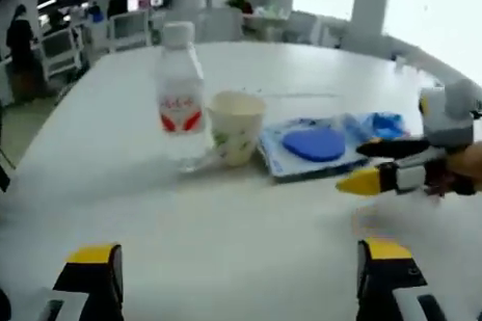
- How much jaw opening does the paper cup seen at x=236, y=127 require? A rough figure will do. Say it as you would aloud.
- Fifty-six millimetres.
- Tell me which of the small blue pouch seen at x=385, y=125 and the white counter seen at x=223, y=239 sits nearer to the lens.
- The white counter.
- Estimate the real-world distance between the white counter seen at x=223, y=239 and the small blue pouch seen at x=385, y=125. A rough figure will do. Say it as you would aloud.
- Three hundred ninety-two millimetres.
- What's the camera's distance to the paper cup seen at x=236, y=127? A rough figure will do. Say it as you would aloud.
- Two hundred forty-seven millimetres.
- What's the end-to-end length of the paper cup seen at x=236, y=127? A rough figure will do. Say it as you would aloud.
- Ninety-three millimetres.
